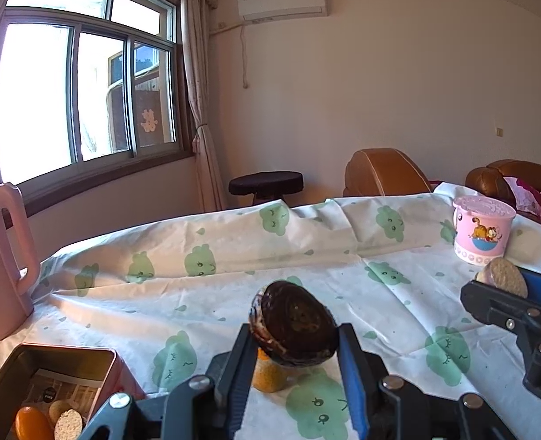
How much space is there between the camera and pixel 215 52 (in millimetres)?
2283

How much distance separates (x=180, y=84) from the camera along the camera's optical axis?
2.074 m

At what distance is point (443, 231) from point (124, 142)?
186.8cm

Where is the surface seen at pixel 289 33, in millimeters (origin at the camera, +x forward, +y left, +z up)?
(2108, -127, 1762)

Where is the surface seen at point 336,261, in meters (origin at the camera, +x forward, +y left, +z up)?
(0.357, -0.089, -0.056)

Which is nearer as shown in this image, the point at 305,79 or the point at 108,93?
the point at 108,93

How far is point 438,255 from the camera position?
34.2 cm

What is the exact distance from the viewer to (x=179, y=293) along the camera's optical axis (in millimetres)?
315

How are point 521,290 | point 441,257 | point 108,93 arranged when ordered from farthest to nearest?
point 108,93
point 441,257
point 521,290

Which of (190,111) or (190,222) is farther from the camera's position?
(190,111)

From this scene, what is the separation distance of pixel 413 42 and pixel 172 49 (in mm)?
2129

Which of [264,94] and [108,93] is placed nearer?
[108,93]

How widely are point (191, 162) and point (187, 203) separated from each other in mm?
371

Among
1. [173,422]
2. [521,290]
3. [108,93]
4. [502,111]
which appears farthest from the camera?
[502,111]

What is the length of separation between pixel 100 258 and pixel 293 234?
30.1 cm

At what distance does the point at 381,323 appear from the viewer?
0.226 metres

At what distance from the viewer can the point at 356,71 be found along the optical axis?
2.106 meters

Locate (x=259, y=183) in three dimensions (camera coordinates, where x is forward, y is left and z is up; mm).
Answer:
(2030, 83, 277)

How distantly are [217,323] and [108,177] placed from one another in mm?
1455

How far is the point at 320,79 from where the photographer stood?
7.210 ft

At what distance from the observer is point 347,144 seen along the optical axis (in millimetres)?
2330

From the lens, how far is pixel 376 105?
7.088ft

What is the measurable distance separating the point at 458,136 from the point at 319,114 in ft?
4.416
